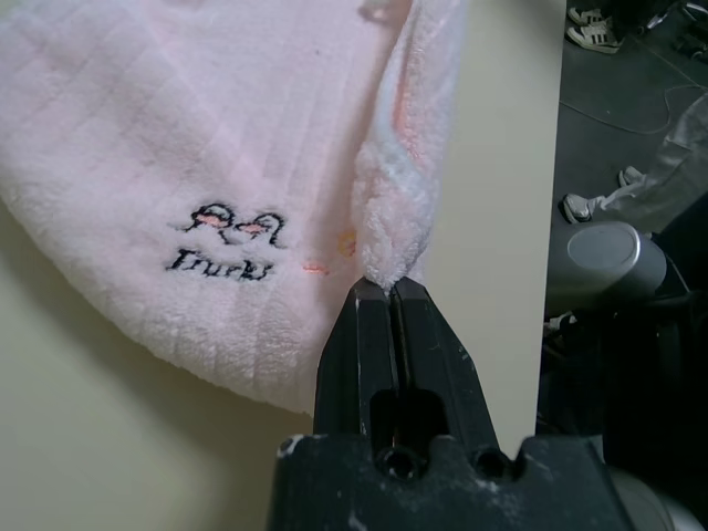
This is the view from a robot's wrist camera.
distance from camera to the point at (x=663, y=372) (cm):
30.8
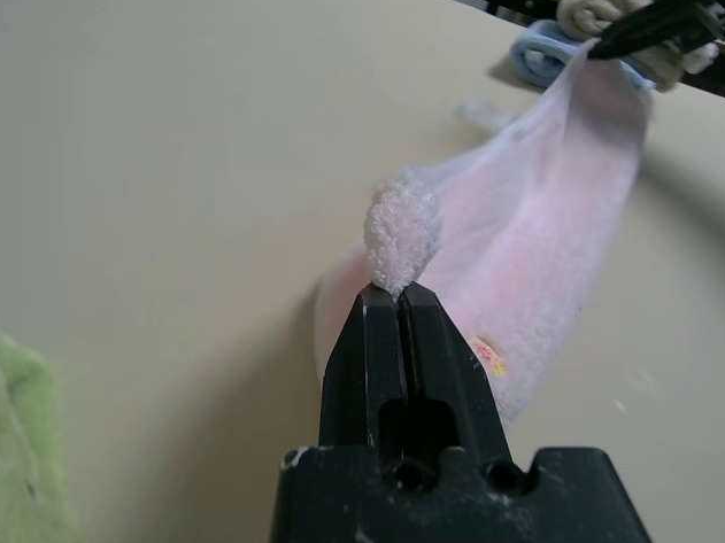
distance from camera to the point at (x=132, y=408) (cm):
18.2
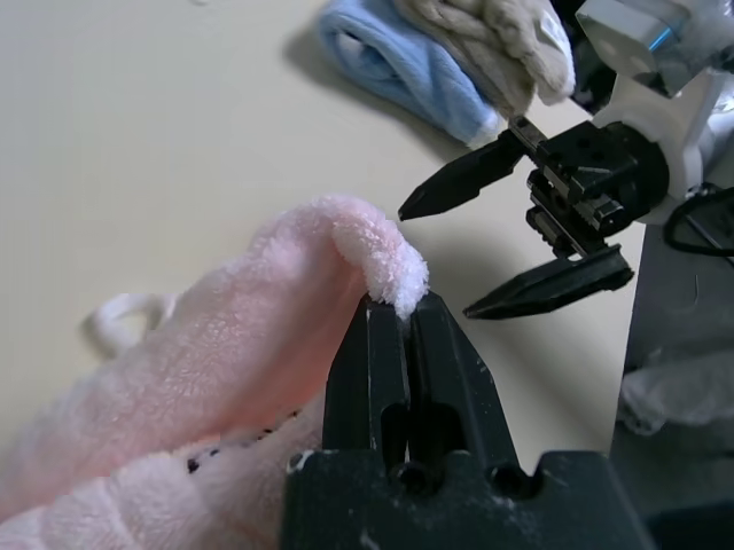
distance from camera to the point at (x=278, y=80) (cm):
33.1
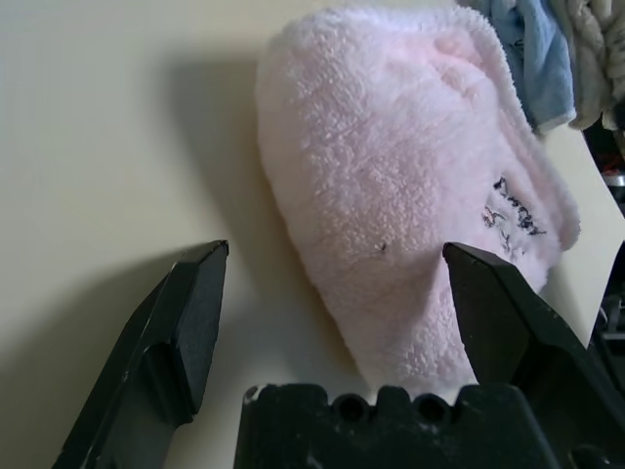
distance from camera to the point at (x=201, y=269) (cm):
9.7
